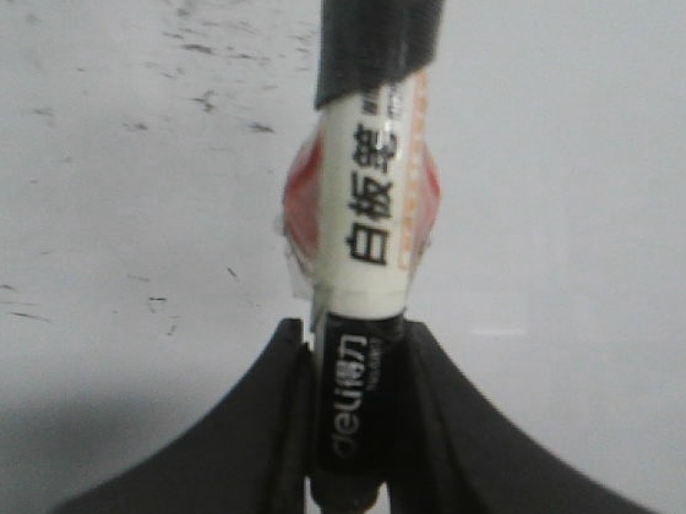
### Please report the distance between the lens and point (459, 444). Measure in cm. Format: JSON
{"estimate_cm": 7.4}

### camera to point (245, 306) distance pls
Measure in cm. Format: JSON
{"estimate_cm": 23.1}

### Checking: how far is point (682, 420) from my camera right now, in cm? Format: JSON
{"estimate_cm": 28.0}

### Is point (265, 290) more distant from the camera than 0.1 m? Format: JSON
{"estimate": true}

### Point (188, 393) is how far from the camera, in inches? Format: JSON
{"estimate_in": 9.7}

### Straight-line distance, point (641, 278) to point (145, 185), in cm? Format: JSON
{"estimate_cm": 19.4}

